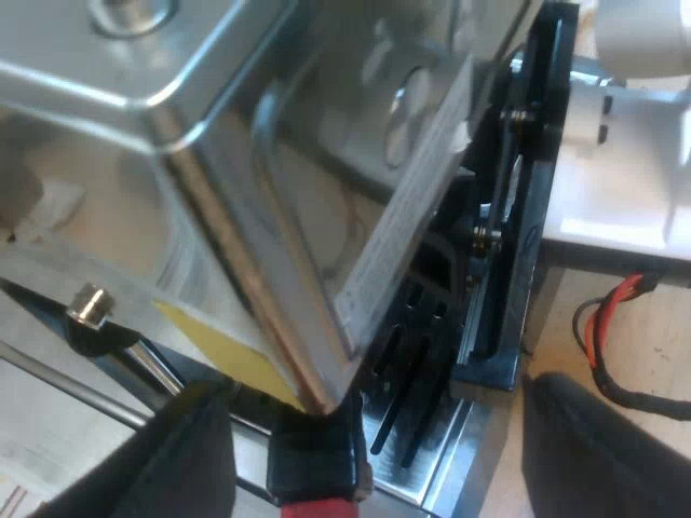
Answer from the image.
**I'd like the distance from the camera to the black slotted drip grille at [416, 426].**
about 31.9 cm

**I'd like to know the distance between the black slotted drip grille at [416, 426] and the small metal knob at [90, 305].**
about 19.8 cm

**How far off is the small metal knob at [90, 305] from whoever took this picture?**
about 15.8 cm

